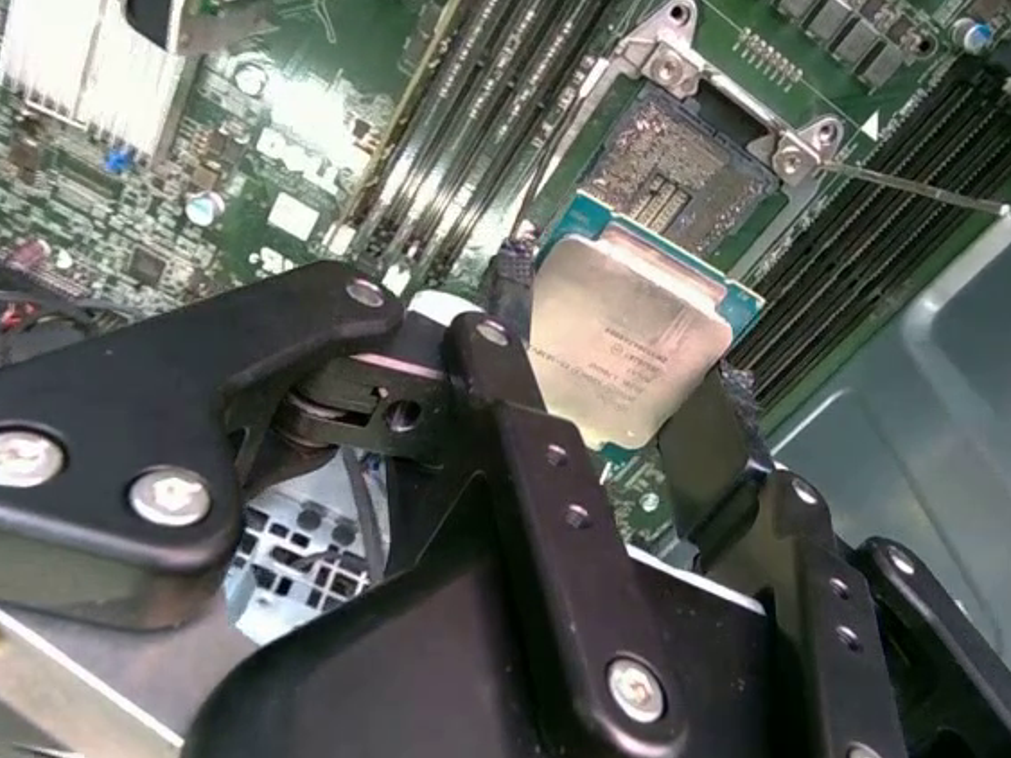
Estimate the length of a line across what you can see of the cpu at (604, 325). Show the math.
Real size ≈ 4.1 cm
Endpoints: (533, 281), (697, 383)
Size in pixels = √((697 − 533)² + (383 − 281)²) = 193 px
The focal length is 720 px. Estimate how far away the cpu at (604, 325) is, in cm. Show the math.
Distance = focal length × real size ÷ size in pixels = 720 × 4.1 ÷ 193 = 15.3 cm
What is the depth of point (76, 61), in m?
0.20
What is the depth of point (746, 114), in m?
0.21
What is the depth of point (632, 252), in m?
0.14
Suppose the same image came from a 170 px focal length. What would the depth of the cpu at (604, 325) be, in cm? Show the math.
Distance = focal length × real size ÷ size in pixels = 170 × 4.1 ÷ 193 = 3.6 cm
